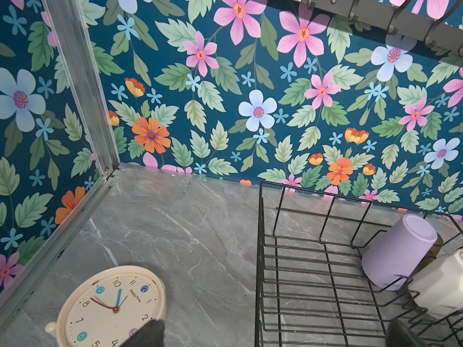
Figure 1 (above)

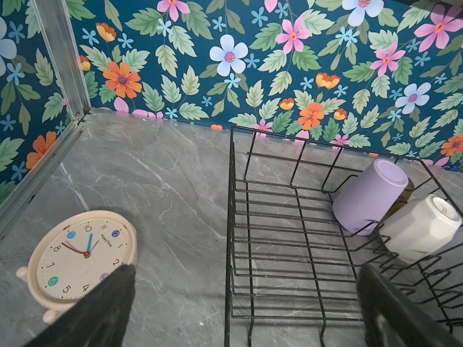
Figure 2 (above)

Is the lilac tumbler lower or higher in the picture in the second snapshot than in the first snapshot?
Higher
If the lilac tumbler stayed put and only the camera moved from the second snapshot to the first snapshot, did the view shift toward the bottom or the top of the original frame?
The top
